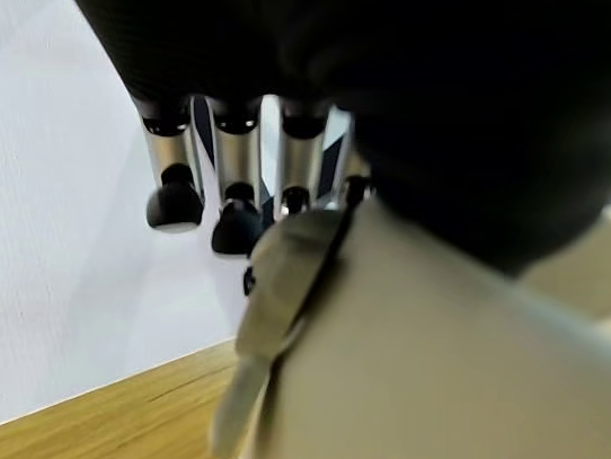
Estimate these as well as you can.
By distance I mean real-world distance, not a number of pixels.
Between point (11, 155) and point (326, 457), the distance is 16.4 cm.
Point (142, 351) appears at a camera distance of 12.9 cm.
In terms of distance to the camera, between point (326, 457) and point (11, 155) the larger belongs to point (11, 155).
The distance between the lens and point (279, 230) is 8.7 cm.
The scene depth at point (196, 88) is 7.5 cm.
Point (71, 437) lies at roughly 7.8 cm from the camera.
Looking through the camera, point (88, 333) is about 12.2 cm away.
